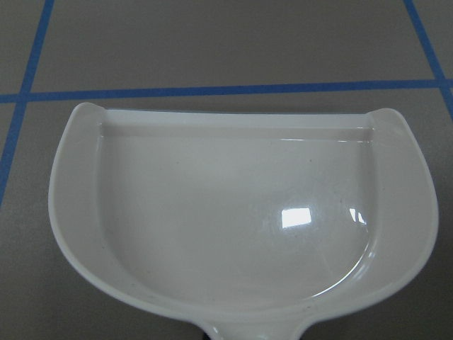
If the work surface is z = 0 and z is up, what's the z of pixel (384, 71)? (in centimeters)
0.0

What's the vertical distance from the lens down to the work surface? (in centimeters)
24.8

